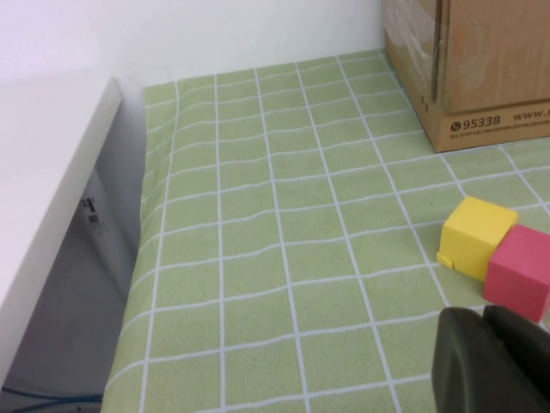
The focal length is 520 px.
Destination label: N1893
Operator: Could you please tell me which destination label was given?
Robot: It is N1893.
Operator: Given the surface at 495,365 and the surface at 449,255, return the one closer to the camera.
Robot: the surface at 495,365
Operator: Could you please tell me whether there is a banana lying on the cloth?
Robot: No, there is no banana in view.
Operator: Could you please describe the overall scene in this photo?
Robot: A surface covered with a green cloth patterned with white grid lines stands beside a white wall. A cardboard box sits at the back right, and a yellow block and a pinkish-red block are near the right edge. A white surface runs along the left side, and part of a dark object, likely the gripper, shows at the bottom right.
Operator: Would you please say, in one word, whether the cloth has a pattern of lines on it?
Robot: Yes
